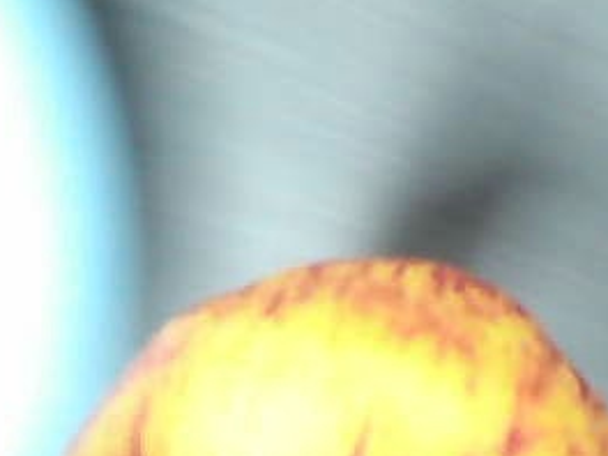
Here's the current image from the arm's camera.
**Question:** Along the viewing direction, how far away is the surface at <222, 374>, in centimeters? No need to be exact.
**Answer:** Around 9 cm.

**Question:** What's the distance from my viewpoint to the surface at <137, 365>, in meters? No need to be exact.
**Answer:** Around 0.10 m.

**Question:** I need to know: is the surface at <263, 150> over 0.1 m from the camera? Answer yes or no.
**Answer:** Yes.

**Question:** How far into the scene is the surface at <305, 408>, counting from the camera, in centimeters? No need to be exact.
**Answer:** Around 8 cm.

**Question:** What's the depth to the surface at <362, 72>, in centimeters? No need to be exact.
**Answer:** Around 18 cm.

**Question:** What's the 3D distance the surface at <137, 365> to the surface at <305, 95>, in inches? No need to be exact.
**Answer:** Around 4 in.

